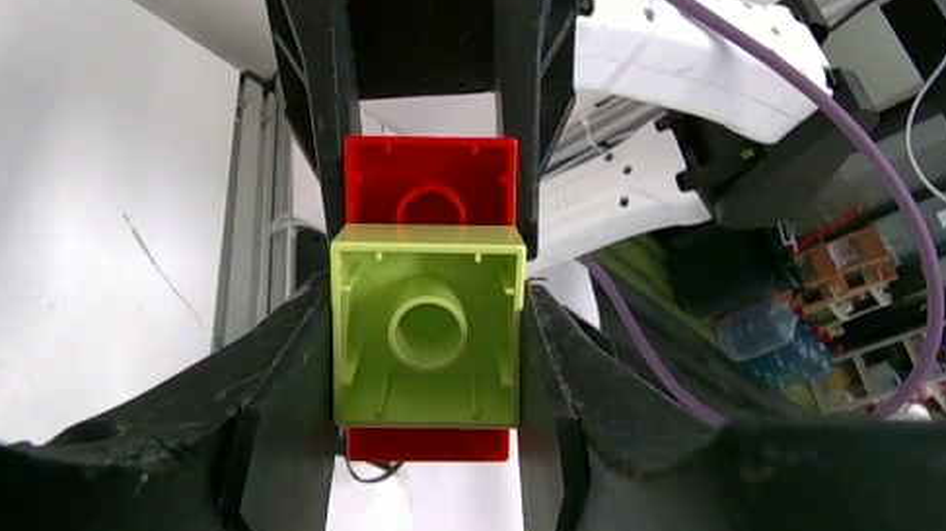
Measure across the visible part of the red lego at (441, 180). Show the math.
True size ~ 3.2 cm
Edge pixels: (347, 178), (516, 182)
Size in the image = sqrt((516 - 347)**2 + (182 - 178)**2) = 169 px
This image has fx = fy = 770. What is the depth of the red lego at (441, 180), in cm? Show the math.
Depth = focal length * true size / size in the image = 770 * 3.2 / 169 = 14.6 cm
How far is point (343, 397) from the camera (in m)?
0.129
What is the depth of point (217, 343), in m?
0.573
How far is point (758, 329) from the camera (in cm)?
426.9
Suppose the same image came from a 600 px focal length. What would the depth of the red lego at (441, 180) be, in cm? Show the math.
Depth = focal length * true size / size in the image = 600 * 3.2 / 169 = 11.4 cm
